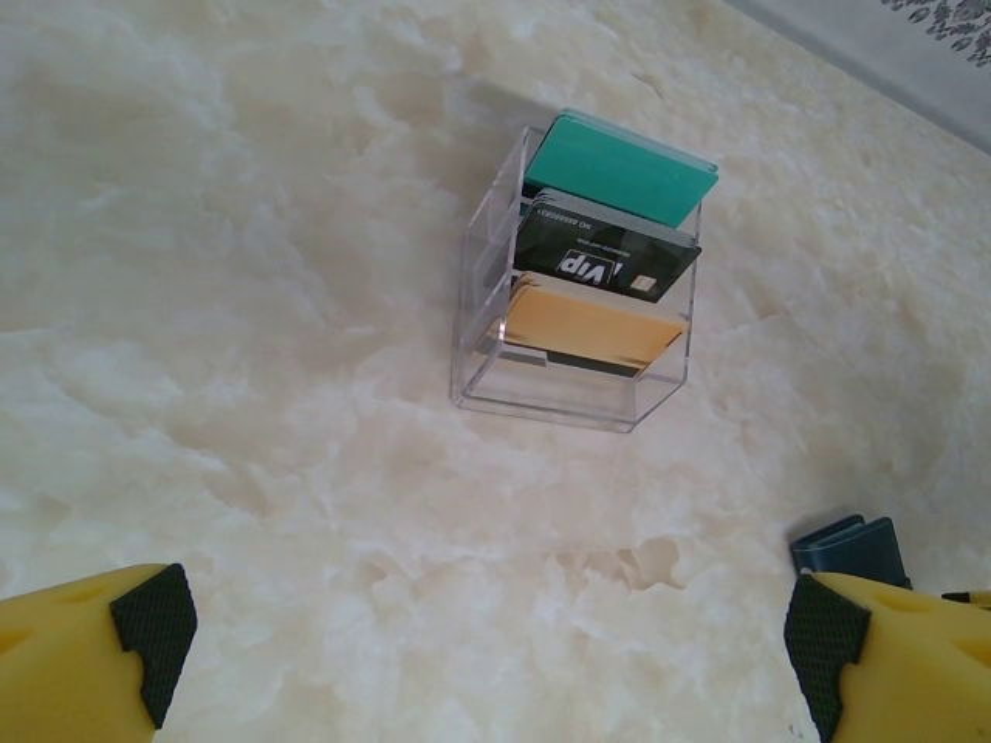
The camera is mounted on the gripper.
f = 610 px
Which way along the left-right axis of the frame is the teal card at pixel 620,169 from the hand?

right

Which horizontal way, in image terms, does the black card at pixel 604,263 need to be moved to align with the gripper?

left

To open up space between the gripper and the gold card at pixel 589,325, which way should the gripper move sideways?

left

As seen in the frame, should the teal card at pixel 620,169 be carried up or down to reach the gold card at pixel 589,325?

down

